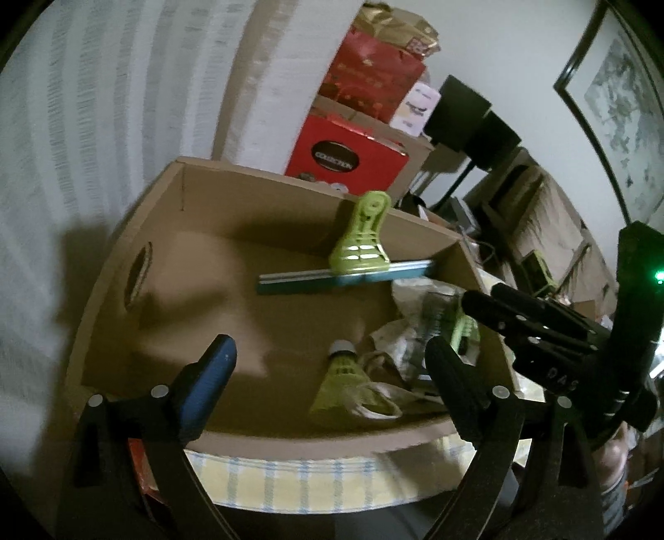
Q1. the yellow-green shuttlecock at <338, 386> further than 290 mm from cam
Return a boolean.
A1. False

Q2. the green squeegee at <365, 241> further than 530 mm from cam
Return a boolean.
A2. False

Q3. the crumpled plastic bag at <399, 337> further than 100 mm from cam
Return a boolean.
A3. True

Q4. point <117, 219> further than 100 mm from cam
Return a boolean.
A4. True

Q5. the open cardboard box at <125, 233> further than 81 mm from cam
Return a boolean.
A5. True

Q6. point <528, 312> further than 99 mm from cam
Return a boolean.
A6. True

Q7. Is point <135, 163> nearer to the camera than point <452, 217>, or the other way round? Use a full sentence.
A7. Of point <452, 217> and point <135, 163>, the camera is closer to point <135, 163>.

